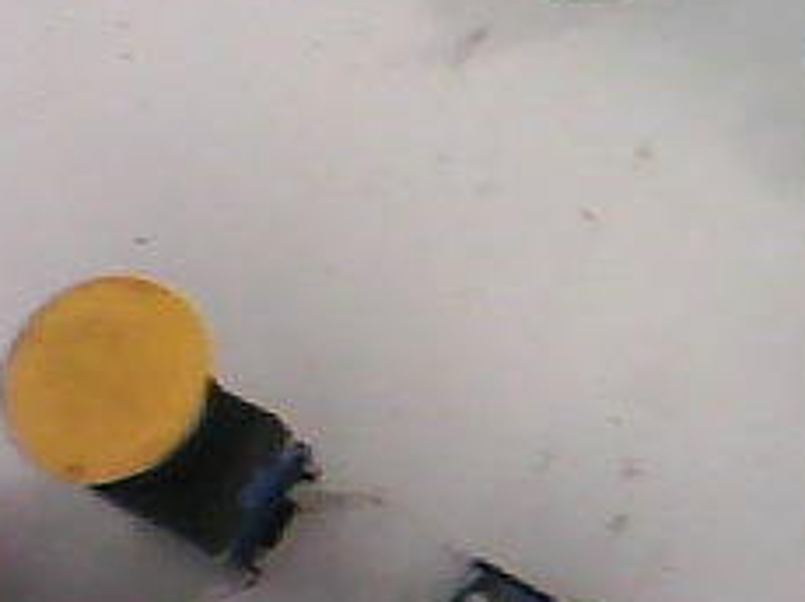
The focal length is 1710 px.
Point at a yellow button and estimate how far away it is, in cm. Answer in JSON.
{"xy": [103, 386], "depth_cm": 27.4}
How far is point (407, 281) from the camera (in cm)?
38.0
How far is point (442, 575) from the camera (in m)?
0.355
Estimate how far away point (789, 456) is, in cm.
35.1
